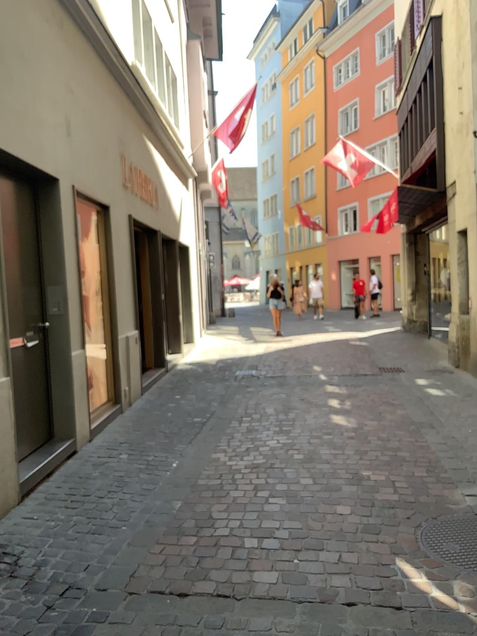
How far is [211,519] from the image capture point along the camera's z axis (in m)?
3.20

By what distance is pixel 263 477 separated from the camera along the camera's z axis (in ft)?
12.7

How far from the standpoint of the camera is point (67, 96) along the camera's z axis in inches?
187

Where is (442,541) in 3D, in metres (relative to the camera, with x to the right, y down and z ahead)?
(1.08, 1.20, 2.87)

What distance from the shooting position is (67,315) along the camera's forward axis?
4.55m

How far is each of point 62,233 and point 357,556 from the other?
10.8 ft

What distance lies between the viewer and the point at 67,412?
15.1ft

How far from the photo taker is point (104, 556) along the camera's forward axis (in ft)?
9.30

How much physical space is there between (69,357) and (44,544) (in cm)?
190

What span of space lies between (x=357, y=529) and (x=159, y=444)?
2.25 metres

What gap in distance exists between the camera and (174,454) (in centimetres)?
449

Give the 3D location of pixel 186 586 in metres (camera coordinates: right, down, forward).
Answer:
(-0.25, 1.26, 2.51)

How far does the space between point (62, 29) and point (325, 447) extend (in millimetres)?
4278

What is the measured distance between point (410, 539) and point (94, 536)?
5.74 ft

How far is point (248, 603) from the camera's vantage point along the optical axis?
7.70 ft

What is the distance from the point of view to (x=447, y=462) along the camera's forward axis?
161 inches

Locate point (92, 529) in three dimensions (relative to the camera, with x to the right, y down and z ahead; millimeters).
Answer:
(-864, 1248, 3150)
